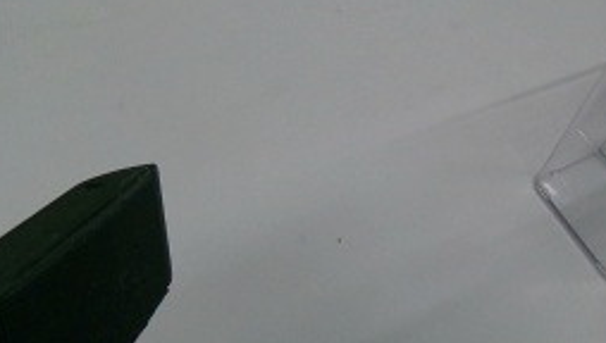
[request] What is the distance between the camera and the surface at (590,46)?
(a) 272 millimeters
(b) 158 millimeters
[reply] a
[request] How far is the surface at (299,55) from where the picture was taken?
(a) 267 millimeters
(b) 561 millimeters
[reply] a
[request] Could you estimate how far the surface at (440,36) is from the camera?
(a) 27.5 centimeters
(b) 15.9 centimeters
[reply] a
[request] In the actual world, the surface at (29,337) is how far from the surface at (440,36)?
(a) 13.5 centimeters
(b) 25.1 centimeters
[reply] b
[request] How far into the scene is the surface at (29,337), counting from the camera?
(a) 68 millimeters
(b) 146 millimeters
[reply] a
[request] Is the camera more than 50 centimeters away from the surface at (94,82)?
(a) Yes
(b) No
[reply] b
